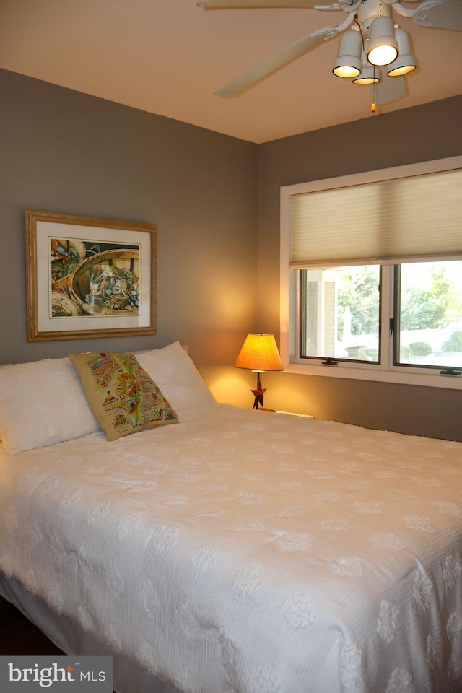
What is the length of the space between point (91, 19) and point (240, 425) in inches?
79.1

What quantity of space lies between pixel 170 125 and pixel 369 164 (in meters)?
1.34

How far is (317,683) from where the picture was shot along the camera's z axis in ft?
4.04

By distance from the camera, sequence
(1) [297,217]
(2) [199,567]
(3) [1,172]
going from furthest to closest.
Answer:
1. (1) [297,217]
2. (3) [1,172]
3. (2) [199,567]

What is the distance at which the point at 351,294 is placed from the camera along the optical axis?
395 centimetres

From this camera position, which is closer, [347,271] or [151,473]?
[151,473]

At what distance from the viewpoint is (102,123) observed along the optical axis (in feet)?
10.7

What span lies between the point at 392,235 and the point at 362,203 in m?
0.32

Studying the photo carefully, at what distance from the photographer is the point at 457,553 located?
1.64 m

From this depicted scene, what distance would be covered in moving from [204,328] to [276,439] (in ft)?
4.91

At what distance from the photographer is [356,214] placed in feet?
12.5

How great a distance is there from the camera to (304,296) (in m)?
4.27

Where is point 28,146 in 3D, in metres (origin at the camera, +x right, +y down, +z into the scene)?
(-1.07, -1.06, 2.93)

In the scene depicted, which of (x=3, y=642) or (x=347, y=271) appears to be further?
(x=347, y=271)

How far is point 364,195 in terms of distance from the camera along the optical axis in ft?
12.3

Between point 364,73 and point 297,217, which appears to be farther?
point 297,217

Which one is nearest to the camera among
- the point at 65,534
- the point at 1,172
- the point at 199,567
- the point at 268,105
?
the point at 199,567

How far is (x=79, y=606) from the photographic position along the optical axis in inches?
72.4

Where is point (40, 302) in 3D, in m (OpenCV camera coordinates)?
(-1.03, -0.24, 3.00)

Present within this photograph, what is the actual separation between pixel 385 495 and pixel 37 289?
2.08 m

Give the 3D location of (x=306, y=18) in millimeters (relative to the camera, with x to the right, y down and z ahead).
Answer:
(316, -1374, 2322)

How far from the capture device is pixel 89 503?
1.91m

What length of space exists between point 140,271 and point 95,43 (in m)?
1.33
